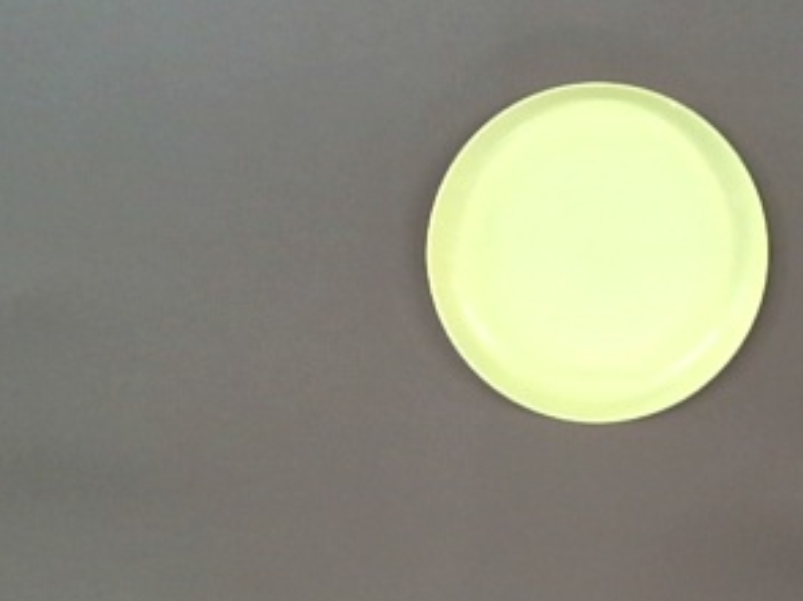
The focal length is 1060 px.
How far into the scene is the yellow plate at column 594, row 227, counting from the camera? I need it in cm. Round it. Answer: The yellow plate at column 594, row 227 sits about 58 cm away.
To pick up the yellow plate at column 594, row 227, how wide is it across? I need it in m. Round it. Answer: Looks like 0.18 m.
